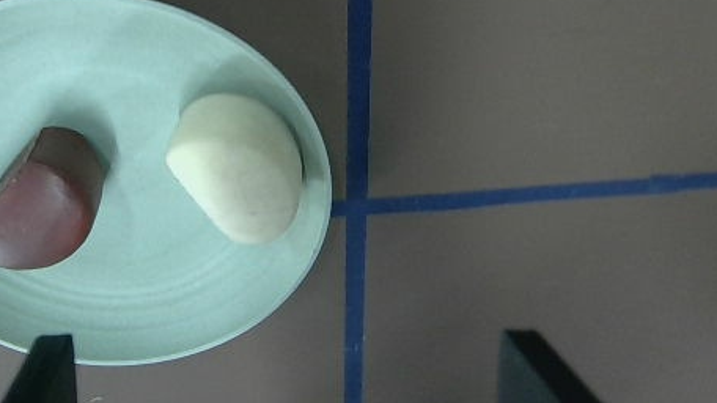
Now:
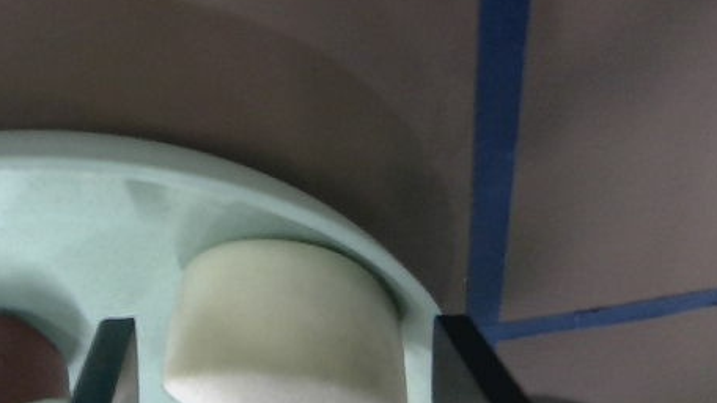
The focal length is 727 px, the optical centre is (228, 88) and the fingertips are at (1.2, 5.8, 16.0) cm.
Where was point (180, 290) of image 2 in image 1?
[178, 122]
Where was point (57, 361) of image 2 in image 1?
[99, 168]
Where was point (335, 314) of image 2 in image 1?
[264, 127]
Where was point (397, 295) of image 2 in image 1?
[303, 145]
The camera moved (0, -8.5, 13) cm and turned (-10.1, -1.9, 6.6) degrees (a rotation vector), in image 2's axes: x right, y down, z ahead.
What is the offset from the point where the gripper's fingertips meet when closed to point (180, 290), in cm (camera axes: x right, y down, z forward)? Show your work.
In image 1: (178, 122)
Lens distortion: small
Corrected for the turn = (178, 122) rotated by (10.1, 1.9, -6.6) degrees = (199, -2)
Shift in y = -2 - 290 = -292 px
Pixels from centre = -2 - 88 = -90 px
Depth = (focal length × move down - pixels from centre × move ahead) / shift = (727 × (-8.5) - (-90) × 13) / (-292) = (-6179.5 - (-1170)) / (-292) = -5009.5 / (-292) = 17.2 cm
Right of the camera = (x - centre x) × depth / focal length = (180 - 228) × 17.2 / 727 = -1.1 cm
Down from the camera = (y - centre y) × depth / focal length = (290 - 88) × 17.2 / 727 = 4.8 cm
Offset = (right, down, depth) - fingertips = (-1.1, 4.8, 17.2) - (1.2, 5.8, 16.0) = (-2.3, -1.0, 1.2) cm
Between the fingers? maybe
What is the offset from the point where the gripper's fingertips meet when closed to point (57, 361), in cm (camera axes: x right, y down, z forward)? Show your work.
In image 1: (99, 168)
Lens distortion: small
Corrected for the turn = (99, 168) rotated by (10.1, 1.9, -6.6) degrees = (127, 52)
Shift in y = 52 - 361 = -309 px
Pixels from centre = 52 - 88 = -36 px
Depth = (focal length × move down - pixels from centre × move ahead) / shift = (727 × (-8.5) - (-36) × 13) / (-309) = (-6179.5 - (-468)) / (-309) = -5711.5 / (-309) = 18.5 cm
Right of the camera = (x - centre x) × depth / focal length = (57 - 228) × 18.5 / 727 = -4.4 cm
Down from the camera = (y - centre y) × depth / focal length = (361 - 88) × 18.5 / 727 = 6.9 cm
Offset = (right, down, depth) - fingertips = (-4.4, 6.9, 18.5) - (1.2, 5.8, 16.0) = (-5.6, 1.1, 2.5) cm
Between the fingers? no
